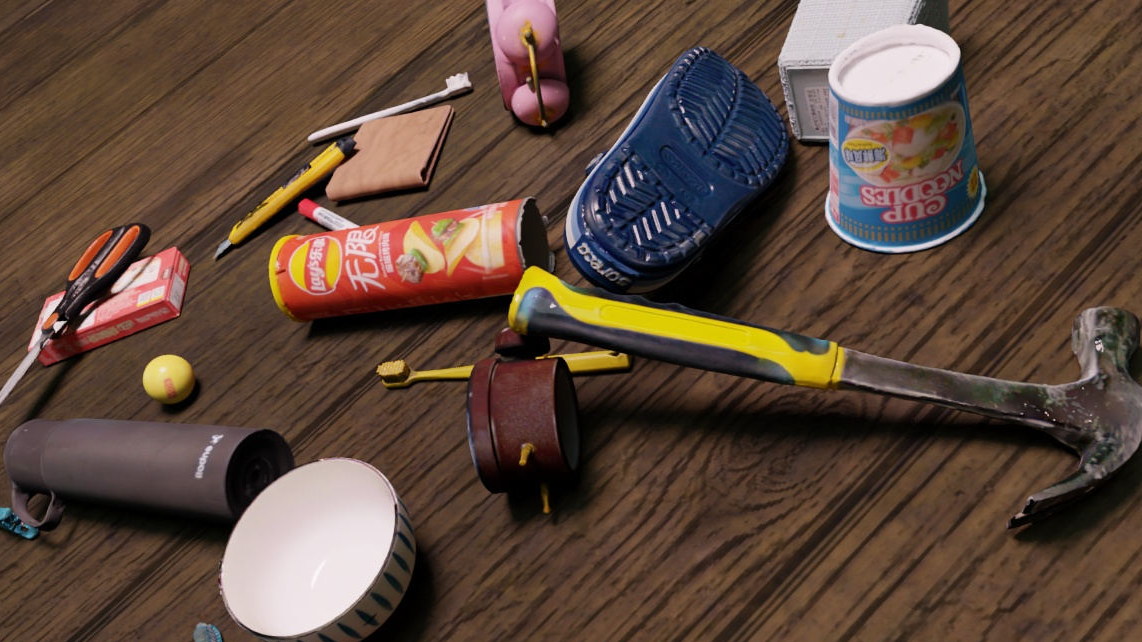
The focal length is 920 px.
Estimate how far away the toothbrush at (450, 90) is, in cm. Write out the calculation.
Opposite edges: (310, 143), (469, 78)
Actual size parallel to the image plane: about 17.1 cm
Size in the image = sqrt((469 - 310)^2 + (143 - 78)^2) = 172 px
Distance = focal length * actual size / size in the image = 920 * 17.1 / 172 = 91.5 cm
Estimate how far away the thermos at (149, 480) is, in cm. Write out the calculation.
Opposite edges: (4, 466), (294, 466)
Actual size parallel to the image plane: about 21.3 cm
Size in the image = 294 - 4 = 290 px
Distance = focal length * actual size / size in the image = 920 * 21.3 / 290 = 67.6 cm
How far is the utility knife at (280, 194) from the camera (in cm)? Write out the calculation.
Opposite edges: (214, 255), (354, 139)
Actual size parallel to the image plane: about 17.3 cm
Size in the image = sqrt((354 - 214)^2 + (255 - 139)^2) = 182 px
Distance = focal length * actual size / size in the image = 920 * 17.3 / 182 = 87.5 cm
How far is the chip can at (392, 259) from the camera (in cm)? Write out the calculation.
Opposite edges: (270, 286), (547, 241)
Actual size parallel to the image plane: about 21.5 cm
Size in the image = sqrt((547 - 270)^2 + (286 - 241)^2) = 281 px
Distance = focal length * actual size / size in the image = 920 * 21.5 / 281 = 70.4 cm
